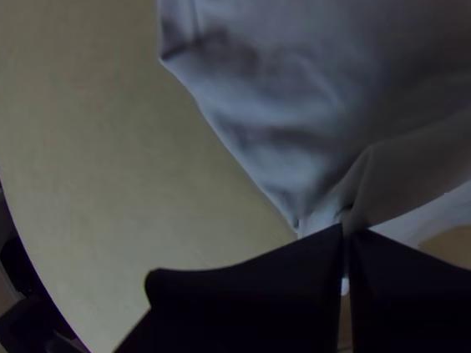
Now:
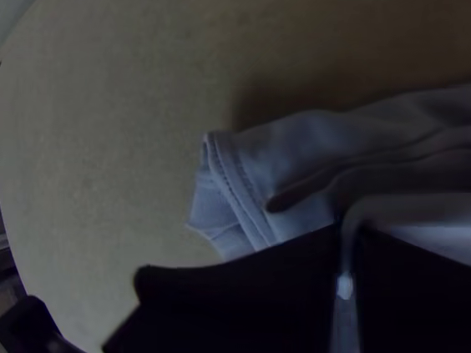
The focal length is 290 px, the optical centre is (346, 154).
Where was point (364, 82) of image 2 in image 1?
out of view
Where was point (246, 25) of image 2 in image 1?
out of view
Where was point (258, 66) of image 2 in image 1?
out of view
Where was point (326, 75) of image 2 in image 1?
out of view
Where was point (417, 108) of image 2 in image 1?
out of view
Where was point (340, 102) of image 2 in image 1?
out of view
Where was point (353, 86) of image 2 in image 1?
out of view
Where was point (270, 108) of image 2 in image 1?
out of view
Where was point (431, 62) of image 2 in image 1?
out of view
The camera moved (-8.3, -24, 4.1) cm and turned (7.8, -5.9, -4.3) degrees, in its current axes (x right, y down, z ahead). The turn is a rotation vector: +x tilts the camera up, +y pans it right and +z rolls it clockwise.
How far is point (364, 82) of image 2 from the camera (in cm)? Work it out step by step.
Match in image 1: out of view, so can't triangulate
Depth ≈ 13.2 cm
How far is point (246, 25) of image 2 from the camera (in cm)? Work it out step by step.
Match in image 1: out of view, so can't triangulate
Depth ≈ 13.0 cm
